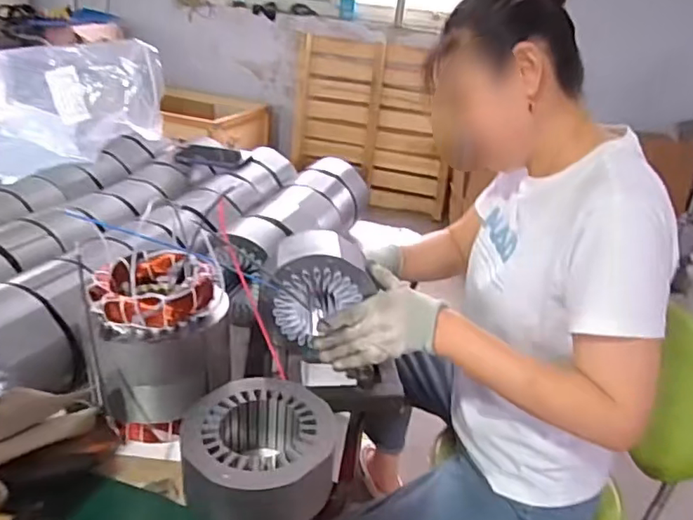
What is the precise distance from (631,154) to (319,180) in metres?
0.565

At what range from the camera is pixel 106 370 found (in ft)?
1.931

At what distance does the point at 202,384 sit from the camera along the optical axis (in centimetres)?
62.1

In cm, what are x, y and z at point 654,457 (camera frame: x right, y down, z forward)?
(55.9, 35.9, 98.2)

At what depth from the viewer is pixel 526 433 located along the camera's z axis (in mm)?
831

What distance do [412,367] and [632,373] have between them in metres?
0.633

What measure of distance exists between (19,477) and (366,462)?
43.81 inches

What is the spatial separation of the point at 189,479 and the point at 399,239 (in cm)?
74.6

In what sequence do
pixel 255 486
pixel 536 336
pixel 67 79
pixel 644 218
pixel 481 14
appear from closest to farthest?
1. pixel 255 486
2. pixel 644 218
3. pixel 481 14
4. pixel 536 336
5. pixel 67 79

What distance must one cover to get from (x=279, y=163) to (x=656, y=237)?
30.00 inches

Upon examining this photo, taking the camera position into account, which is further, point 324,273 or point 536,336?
point 536,336

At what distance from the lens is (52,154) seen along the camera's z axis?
3.634 feet

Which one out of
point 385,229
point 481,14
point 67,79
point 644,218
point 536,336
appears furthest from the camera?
point 385,229

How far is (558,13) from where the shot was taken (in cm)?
70.4

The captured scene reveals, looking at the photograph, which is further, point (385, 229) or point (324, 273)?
point (385, 229)

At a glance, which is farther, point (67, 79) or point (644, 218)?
point (67, 79)

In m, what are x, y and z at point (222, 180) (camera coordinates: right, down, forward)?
(-0.240, -0.153, 1.066)

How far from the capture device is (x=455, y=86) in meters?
0.743

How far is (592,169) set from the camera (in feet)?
2.246

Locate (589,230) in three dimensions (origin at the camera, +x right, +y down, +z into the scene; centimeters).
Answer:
(28.4, -3.4, 63.3)

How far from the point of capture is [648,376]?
2.066 ft

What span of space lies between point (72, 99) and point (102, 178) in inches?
6.25

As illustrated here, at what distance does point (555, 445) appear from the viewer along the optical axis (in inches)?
31.81
